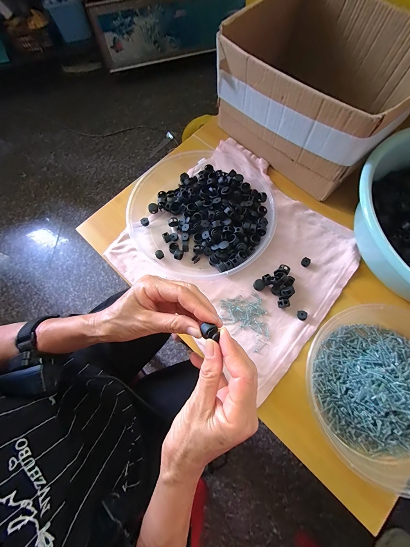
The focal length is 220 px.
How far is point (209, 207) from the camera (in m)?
0.362
